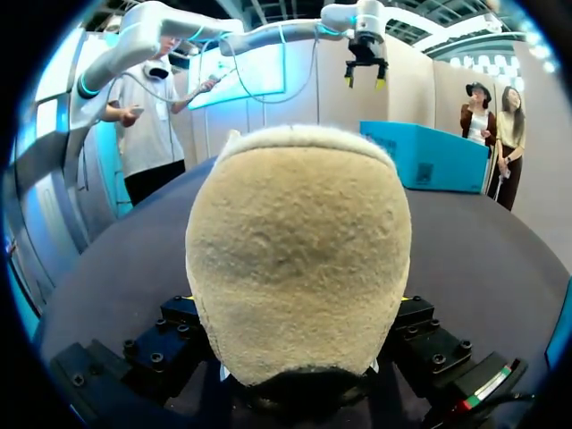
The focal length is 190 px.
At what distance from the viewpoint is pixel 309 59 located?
1.342m

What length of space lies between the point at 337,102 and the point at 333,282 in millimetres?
1919

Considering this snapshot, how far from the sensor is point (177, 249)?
0.636 ft

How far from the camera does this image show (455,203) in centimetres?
29.2

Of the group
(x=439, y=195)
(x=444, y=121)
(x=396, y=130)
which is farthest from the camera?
(x=444, y=121)

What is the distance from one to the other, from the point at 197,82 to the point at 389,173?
2.174m

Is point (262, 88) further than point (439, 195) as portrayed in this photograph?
Yes

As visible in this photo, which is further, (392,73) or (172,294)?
(392,73)

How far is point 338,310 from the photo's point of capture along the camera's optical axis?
0.156 feet

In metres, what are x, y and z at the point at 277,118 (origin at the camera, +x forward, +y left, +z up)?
(1.652, 0.203, 0.997)

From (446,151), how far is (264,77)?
1659 mm

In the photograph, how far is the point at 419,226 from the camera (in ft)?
0.734

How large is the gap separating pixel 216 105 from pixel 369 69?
150.7 centimetres

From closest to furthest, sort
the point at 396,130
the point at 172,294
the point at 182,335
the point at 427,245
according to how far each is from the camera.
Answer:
the point at 182,335 < the point at 172,294 < the point at 427,245 < the point at 396,130

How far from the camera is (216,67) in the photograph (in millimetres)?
1257

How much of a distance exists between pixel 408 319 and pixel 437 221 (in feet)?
0.802

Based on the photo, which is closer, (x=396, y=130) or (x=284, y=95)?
(x=396, y=130)

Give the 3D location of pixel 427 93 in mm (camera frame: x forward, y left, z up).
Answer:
(1308, -1386, 1356)

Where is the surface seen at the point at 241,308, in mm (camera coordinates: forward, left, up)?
(48, 16, -25)

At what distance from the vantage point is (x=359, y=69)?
1.247m

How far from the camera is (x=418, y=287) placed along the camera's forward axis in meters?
0.136

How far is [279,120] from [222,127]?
58.8cm

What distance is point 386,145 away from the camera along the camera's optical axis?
0.426 meters
